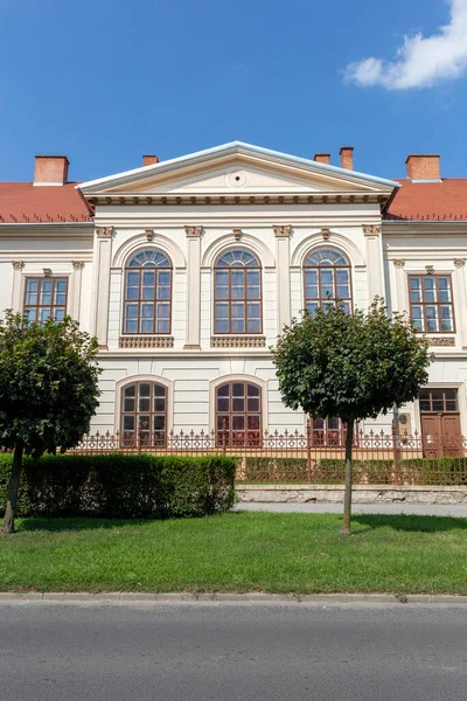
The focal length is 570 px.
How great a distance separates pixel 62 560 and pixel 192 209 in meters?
17.5

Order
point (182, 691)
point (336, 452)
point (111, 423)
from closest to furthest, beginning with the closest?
point (182, 691), point (336, 452), point (111, 423)

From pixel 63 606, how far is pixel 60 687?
2361 mm

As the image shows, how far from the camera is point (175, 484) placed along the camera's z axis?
12133 mm

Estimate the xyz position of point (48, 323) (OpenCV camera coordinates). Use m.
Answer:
(-3.56, -0.53, 10.99)

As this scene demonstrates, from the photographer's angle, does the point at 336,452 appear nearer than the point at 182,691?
No

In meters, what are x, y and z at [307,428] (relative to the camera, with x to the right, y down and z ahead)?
(2.68, 2.80, 20.62)

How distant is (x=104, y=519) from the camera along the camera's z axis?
11.8 m

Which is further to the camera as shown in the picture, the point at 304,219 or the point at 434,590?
the point at 304,219

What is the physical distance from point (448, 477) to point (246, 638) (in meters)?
11.0

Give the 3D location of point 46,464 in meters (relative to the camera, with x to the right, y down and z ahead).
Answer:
(-3.98, 2.42, 12.12)

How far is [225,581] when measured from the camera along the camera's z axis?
7211 millimetres

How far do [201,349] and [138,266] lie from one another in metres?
4.38

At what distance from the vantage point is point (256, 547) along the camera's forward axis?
901cm

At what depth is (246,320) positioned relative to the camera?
74.2 ft

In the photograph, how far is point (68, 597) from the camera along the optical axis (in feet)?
22.7

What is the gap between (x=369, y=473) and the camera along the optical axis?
15.3m

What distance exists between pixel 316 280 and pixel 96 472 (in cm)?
1367

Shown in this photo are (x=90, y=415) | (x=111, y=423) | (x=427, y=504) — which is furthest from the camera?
(x=111, y=423)

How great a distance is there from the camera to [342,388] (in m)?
10.7

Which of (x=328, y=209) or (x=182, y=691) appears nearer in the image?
(x=182, y=691)

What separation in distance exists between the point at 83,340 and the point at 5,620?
6.10 m

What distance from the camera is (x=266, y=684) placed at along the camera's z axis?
4551mm
